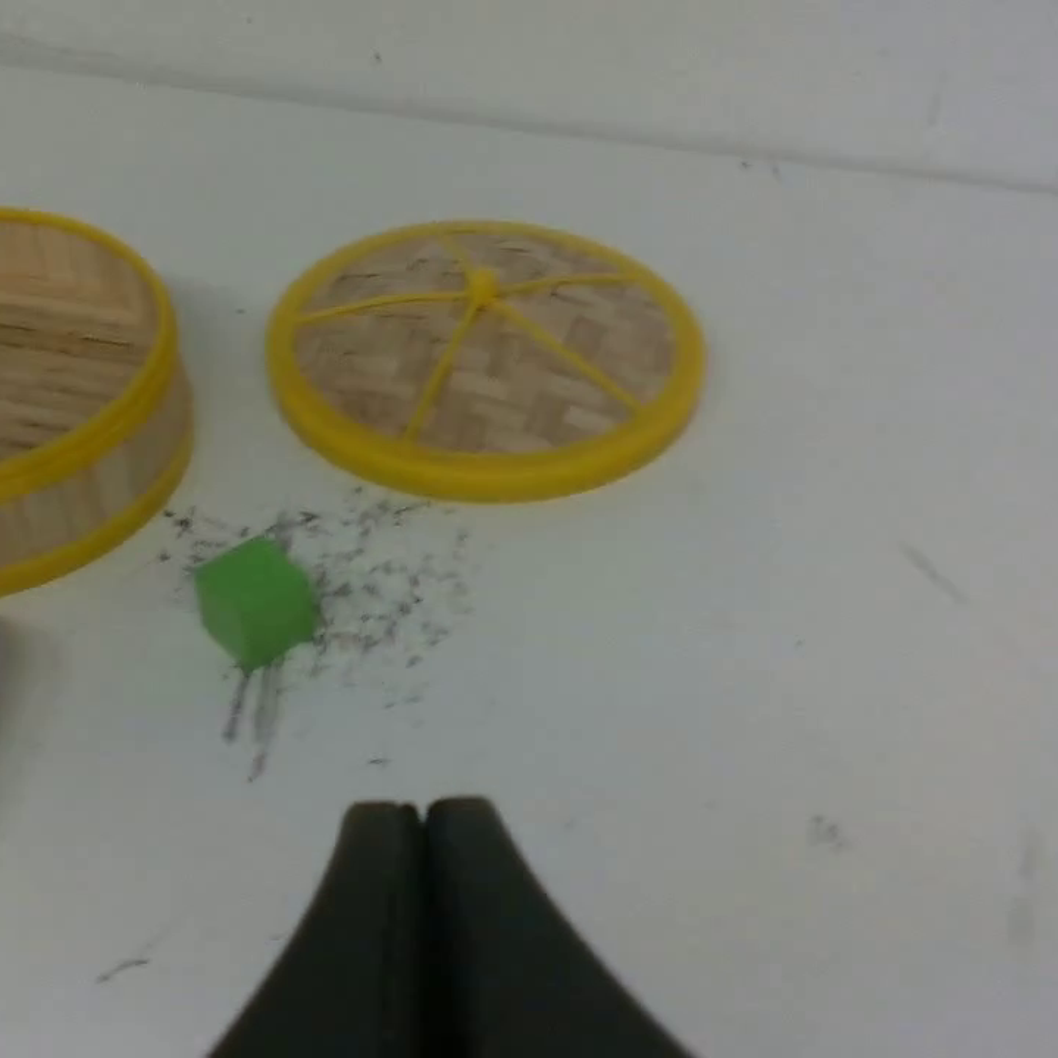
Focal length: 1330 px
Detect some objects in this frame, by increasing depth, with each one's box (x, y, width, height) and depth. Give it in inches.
1. green cube: [194, 536, 126, 136]; 20.5 in
2. bamboo steamer lid: [269, 222, 435, 279]; 25.2 in

